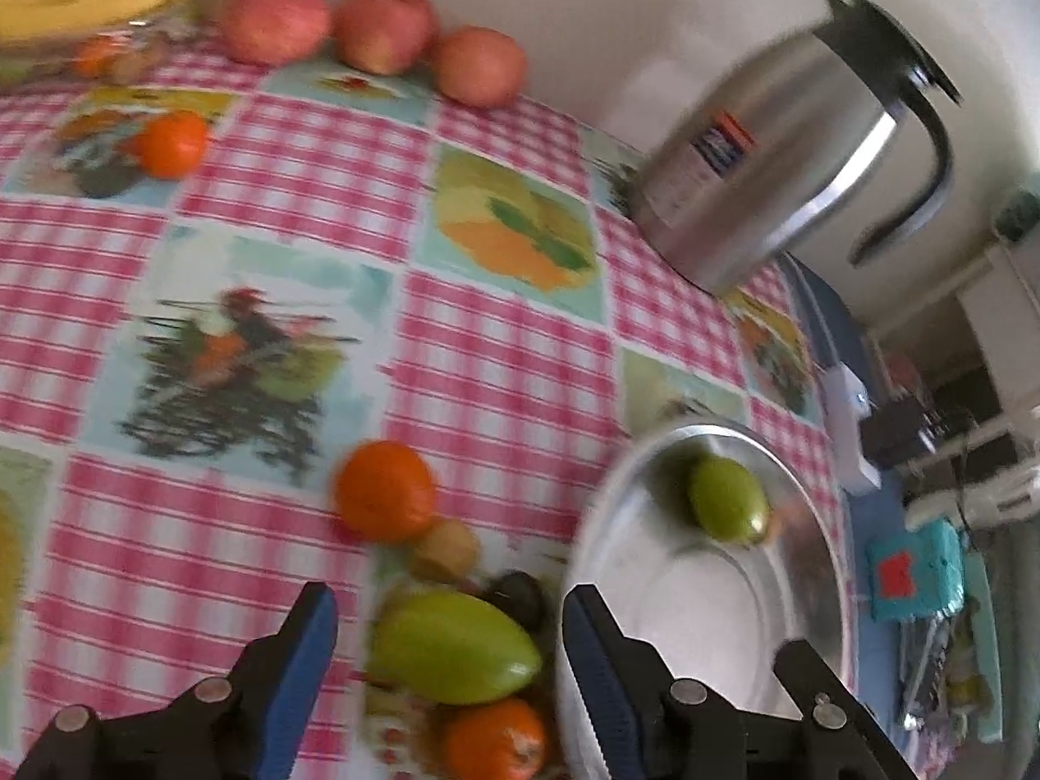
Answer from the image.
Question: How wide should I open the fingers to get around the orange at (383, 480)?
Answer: 3.4 centimeters

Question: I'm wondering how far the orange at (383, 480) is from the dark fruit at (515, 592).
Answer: 6.4 centimeters

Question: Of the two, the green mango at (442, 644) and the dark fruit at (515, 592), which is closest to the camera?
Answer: the green mango

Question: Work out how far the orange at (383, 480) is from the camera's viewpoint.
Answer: 16.3 centimeters

